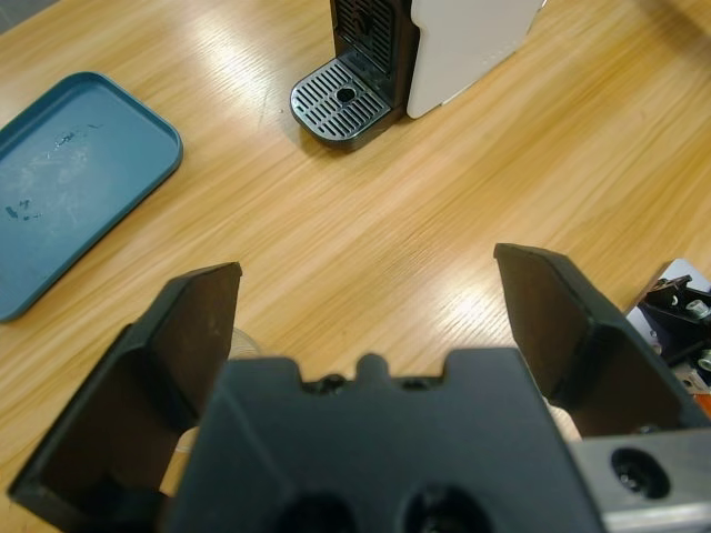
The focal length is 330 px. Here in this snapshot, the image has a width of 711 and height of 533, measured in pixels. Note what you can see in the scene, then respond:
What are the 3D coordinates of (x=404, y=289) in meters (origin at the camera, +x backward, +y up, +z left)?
(-0.295, -0.001, -0.037)

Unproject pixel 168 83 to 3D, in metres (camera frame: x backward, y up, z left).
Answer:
(-0.342, 0.214, 0.204)

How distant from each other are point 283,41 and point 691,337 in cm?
48.0

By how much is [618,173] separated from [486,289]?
195 mm

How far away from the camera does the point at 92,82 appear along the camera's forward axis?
336 millimetres

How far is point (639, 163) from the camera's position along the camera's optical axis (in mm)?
339

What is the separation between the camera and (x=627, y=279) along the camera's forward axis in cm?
30.4

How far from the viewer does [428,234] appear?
30.9 cm

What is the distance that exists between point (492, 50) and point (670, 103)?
0.732 feet

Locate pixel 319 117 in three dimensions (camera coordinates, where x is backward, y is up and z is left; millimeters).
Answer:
(-309, 160, 41)

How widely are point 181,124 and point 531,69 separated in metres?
0.382

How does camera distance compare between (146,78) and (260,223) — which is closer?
(260,223)

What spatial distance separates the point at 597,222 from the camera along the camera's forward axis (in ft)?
1.046

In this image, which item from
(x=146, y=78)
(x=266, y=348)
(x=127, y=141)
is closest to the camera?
(x=266, y=348)

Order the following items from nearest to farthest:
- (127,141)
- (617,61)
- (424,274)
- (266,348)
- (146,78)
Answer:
(266,348)
(424,274)
(127,141)
(146,78)
(617,61)

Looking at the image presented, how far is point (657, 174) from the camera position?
33.6 centimetres

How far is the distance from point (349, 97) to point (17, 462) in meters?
0.419

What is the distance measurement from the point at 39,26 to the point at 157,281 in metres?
0.369

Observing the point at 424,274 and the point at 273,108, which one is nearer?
the point at 424,274

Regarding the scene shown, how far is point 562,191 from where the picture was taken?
327mm

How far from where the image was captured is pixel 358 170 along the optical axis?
1.065 ft

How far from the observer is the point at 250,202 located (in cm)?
31.1

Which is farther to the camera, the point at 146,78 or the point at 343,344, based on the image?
the point at 146,78
